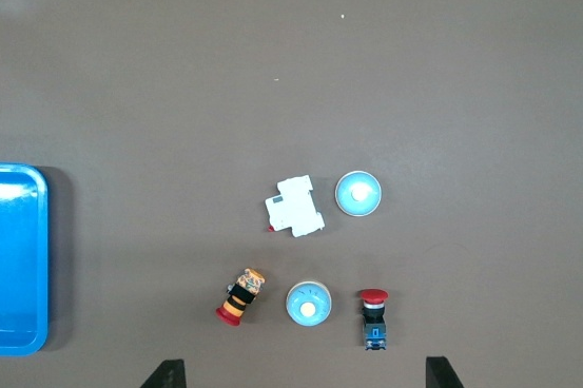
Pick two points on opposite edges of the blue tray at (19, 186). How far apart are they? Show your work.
True size ≈ 25.9 cm
Edges: (20, 165), (20, 354)
Size in the image = 354 - 165 = 189 px
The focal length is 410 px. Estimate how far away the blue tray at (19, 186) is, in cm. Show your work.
Distance = focal length × true size / size in the image = 410 × 25.9 / 189 = 56.2 cm
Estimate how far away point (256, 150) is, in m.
0.58
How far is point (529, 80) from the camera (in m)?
0.57
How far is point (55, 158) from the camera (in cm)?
57.2
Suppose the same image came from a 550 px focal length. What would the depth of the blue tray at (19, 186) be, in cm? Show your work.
Distance = focal length × true size / size in the image = 550 × 25.9 / 189 = 75.4 cm
